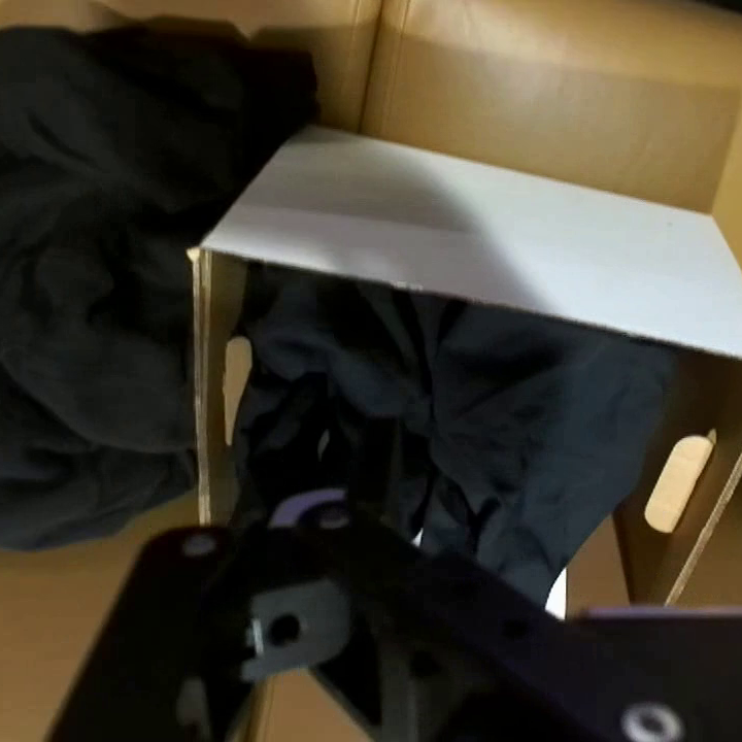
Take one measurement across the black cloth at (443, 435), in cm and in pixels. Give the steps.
Real size ≈ 32.9 cm
Edges: (246, 388), (637, 482)
Size in the image = √((637 − 246)² + (482 − 388)²) = 402 px
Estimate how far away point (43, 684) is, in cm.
56.2
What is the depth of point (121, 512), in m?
0.645
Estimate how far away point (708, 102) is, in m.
0.742
